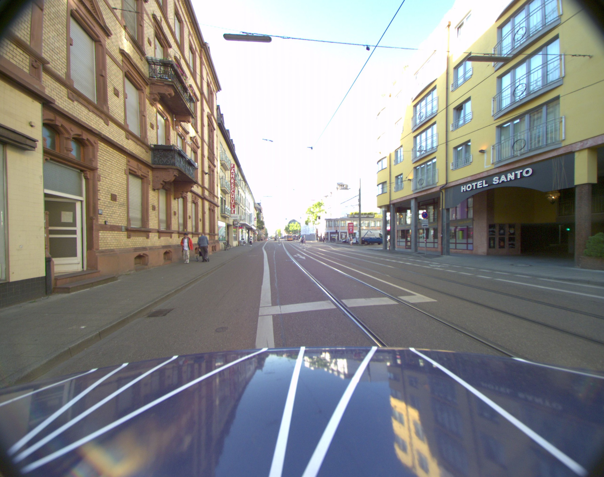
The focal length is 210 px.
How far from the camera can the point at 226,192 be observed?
2437 cm

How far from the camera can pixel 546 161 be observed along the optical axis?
9868mm

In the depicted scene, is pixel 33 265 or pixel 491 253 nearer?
pixel 33 265

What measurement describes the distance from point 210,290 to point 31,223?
4248mm

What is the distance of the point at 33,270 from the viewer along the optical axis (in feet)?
15.3

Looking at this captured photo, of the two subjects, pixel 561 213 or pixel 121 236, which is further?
pixel 561 213

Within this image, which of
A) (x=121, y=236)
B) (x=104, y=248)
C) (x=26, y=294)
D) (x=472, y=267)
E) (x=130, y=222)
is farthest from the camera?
(x=472, y=267)

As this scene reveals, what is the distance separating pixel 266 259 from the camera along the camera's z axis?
16038 mm

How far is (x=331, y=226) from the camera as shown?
58472 mm

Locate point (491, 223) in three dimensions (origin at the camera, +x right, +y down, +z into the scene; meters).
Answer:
(13.68, -1.27, 15.41)

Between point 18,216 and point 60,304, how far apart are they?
2038 millimetres

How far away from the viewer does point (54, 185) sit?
548 cm

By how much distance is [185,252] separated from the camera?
11.5 m

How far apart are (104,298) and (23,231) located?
2.10m

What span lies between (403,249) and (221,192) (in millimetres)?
21937

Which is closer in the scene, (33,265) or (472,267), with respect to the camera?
(33,265)

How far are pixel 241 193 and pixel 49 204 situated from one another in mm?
34065

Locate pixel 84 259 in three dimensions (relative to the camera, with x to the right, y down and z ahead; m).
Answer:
(-6.50, 0.55, 6.31)

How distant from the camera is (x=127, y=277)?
25.6ft

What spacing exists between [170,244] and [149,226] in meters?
2.21

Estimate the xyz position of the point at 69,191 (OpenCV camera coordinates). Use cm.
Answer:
(-653, -137, 592)

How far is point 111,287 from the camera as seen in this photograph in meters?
6.49

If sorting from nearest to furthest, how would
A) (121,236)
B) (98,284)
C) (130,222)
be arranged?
1. (98,284)
2. (121,236)
3. (130,222)
